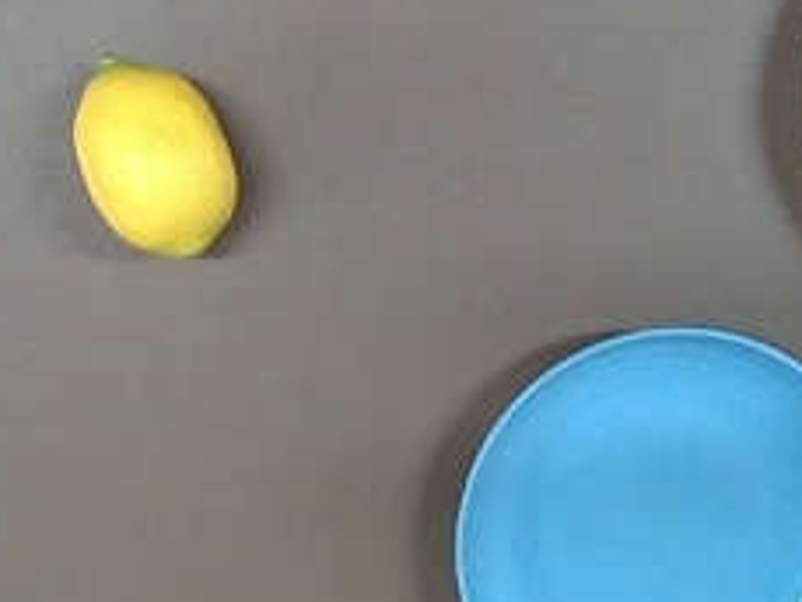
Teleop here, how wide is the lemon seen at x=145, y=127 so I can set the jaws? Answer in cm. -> 6.2 cm
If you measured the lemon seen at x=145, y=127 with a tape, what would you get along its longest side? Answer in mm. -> 87 mm
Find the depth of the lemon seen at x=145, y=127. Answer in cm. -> 56.1 cm
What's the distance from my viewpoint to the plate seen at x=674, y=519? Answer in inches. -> 24.7 in
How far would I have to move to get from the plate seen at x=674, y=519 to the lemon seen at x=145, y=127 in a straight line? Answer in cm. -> 30.3 cm
